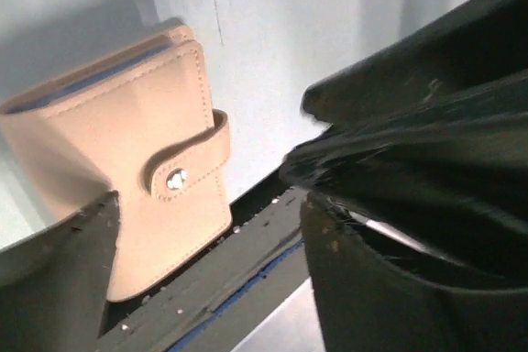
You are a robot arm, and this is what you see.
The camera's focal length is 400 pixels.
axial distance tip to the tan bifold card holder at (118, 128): 0.8 in
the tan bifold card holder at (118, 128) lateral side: left
